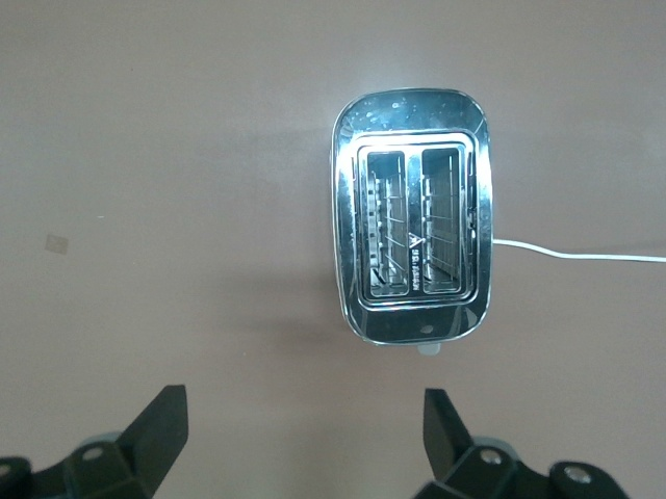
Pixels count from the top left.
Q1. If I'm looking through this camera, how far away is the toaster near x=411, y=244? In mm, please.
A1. 391

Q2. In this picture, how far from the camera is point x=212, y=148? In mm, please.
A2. 549

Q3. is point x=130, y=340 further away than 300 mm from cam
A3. Yes

